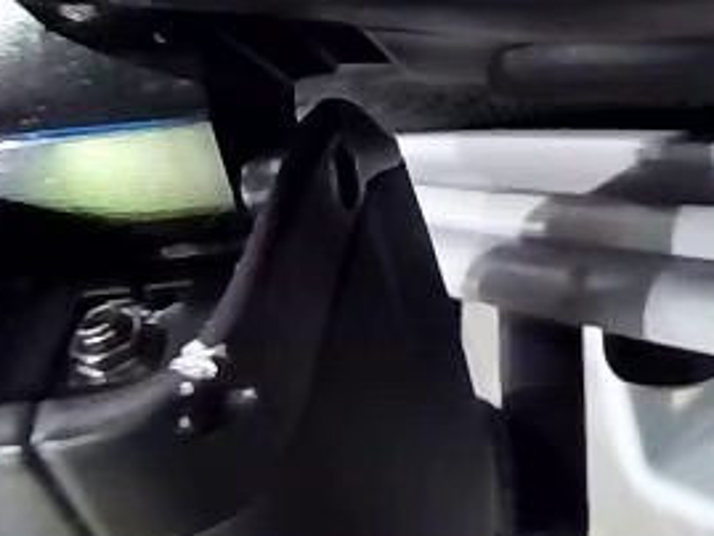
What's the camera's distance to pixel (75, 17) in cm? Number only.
6.5
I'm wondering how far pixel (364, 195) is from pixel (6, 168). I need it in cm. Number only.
2.8
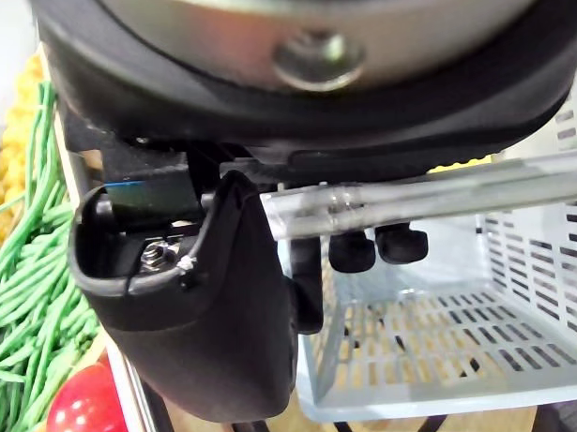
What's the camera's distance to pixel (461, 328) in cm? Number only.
26.9
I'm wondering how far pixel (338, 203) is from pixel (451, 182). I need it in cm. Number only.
3.5
